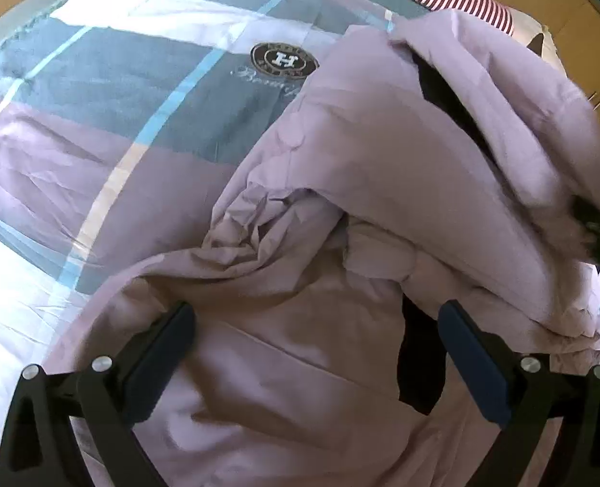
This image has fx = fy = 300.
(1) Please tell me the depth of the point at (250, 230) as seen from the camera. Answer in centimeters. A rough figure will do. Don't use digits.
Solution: Fifteen centimetres.
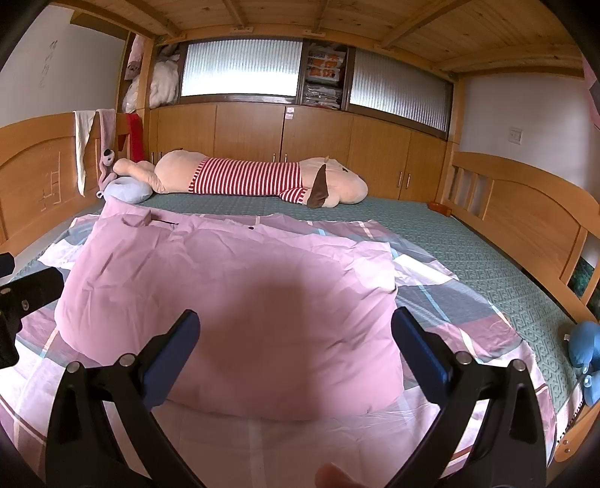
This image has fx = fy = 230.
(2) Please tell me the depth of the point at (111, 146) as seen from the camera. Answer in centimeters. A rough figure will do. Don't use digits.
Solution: Seventy-four centimetres.
